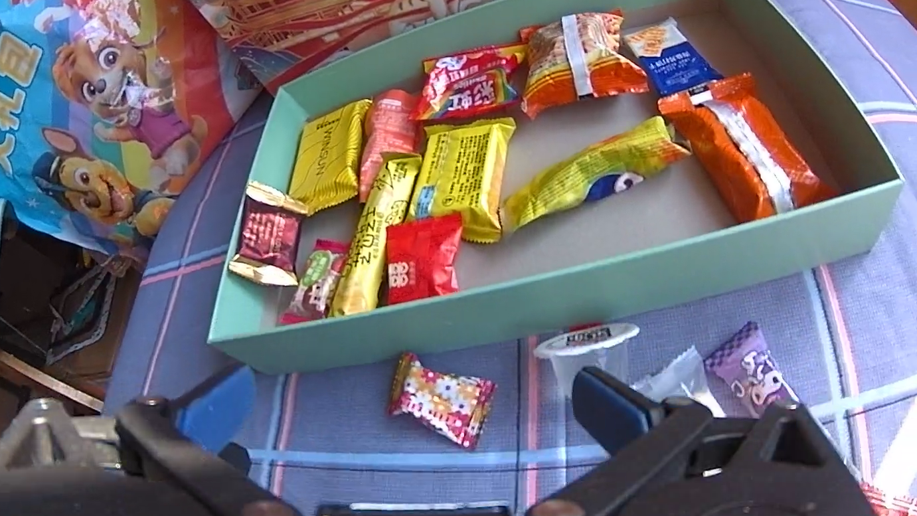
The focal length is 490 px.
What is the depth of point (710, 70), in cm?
26.5
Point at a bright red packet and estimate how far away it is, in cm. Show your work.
Pixel: (419, 248)
Endpoints: (386, 259), (455, 258)
Size in the image = sqrt((455 - 386)^2 + (259 - 258)^2) = 69 px
Real size ≈ 4.0 cm
Distance from the camera = focal length * real size / size in the image = 490 * 4.0 / 69 = 28.4 cm
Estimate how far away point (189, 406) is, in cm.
9.3
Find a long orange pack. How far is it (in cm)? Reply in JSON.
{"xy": [748, 155], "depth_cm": 21.2}
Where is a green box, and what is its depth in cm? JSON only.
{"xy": [685, 224], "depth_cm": 23.5}
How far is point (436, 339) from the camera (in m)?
0.251
